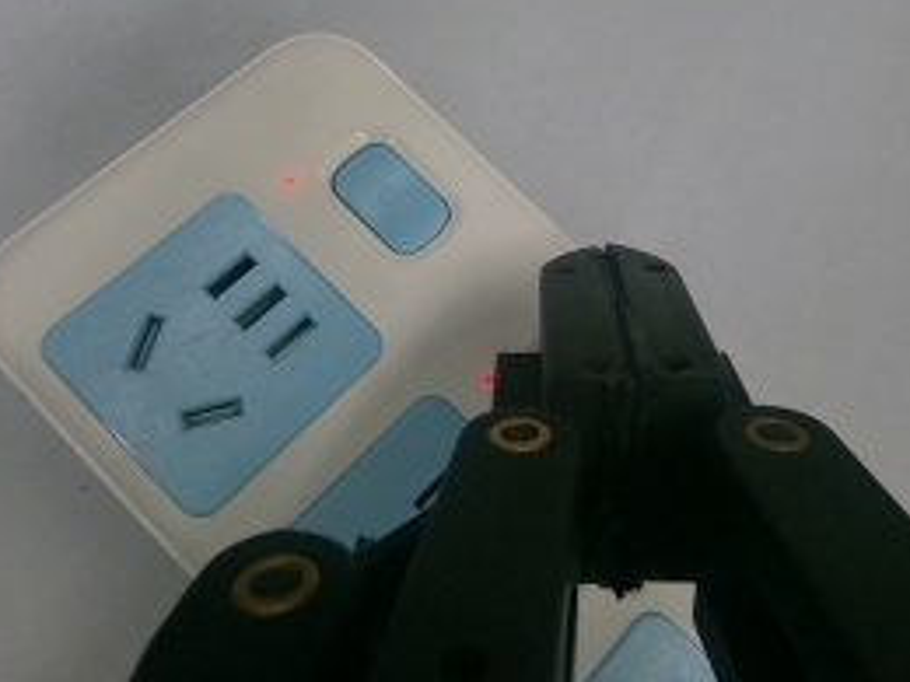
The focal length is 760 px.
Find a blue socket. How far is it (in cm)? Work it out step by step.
Pixel: (211, 354)
Edges: (117, 435), (306, 259)
Apparent size = √((306 - 117)² + (435 - 259)²) = 258 px
Actual size ≈ 3.4 cm
Depth = focal length · actual size / apparent size = 760 · 3.4 / 258 = 10.0 cm
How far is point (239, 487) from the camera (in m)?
0.100
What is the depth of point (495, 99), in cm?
15.7
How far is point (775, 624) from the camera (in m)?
0.063
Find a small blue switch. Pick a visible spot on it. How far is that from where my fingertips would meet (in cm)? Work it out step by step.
Where the fingertips would meet: pixel (597, 313), depth ≈ 11.4 cm
Small blue switch: pixel (390, 197), depth ≈ 11.6 cm
Ahead = object depth - fingertip depth = 11.6 - 11.4 = 0.2 cm
Right of the fingertips ≈ -3.1 cm
Down from the fingertips ≈ -1.7 cm
Distance = √(ahead² + right² + down²) = √(0.2² + (-3.1)² + (-1.7)²) = 3.5 cm
